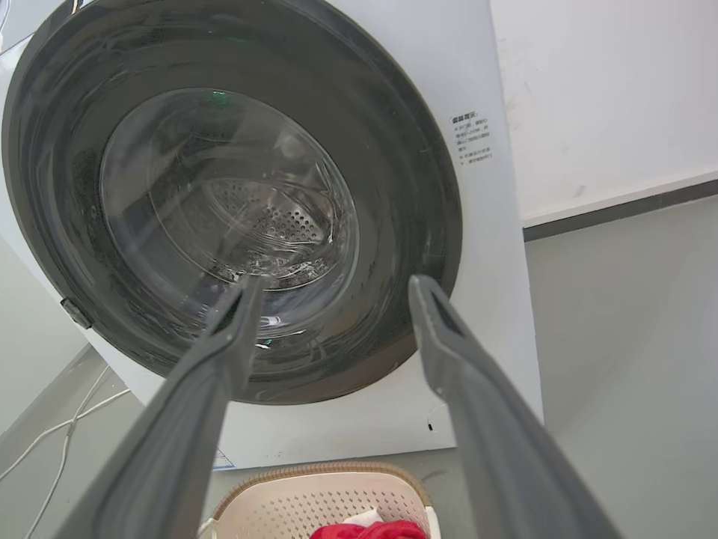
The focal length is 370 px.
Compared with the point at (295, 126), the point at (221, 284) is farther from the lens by 15cm.
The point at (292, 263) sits 48cm from the camera.
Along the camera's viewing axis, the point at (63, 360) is 123cm out.
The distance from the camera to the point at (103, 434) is 94cm.
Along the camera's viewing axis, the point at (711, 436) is 53cm out.
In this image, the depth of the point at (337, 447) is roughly 63cm.
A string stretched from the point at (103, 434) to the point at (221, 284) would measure 79cm.
